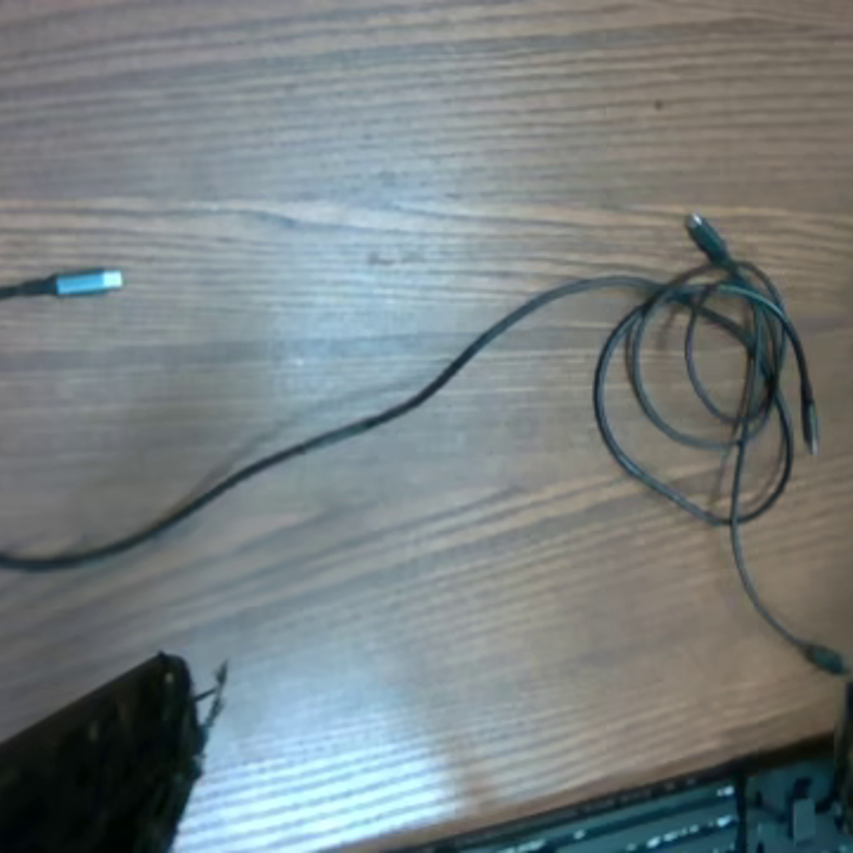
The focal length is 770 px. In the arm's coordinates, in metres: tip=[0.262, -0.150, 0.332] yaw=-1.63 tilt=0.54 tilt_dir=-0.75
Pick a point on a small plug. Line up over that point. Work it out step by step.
Small plug: pixel (86, 283)
Going straight down, the gripper lands at: (303, 461)
Offset right in the picture ≈ -0.100 m
Offset up in the picture ≈ 0.088 m
Picture right, in the arm's axes = (cos(yaw), sin(yaw)) = (cos(-1.63), sin(-1.63)) = (-0.059, -0.998)
Picture up, in the arm's axes = (-sin(yaw), cos(yaw)) = (0.998, -0.059)
Move = offset right * picture right + offset up * picture up = -0.100 * (-0.059, -0.998) + 0.088 * (0.998, -0.059) = (0.094, 0.095) m
Goal = tip + move = (0.262, -0.150) + (0.094, 0.095) = (0.356, -0.055) m
Distance to move = sqrt(0.094^2 + 0.095^2) = 0.134 m
Lined up already (within 0.02 m)? 0.134 >= 0.02, so no
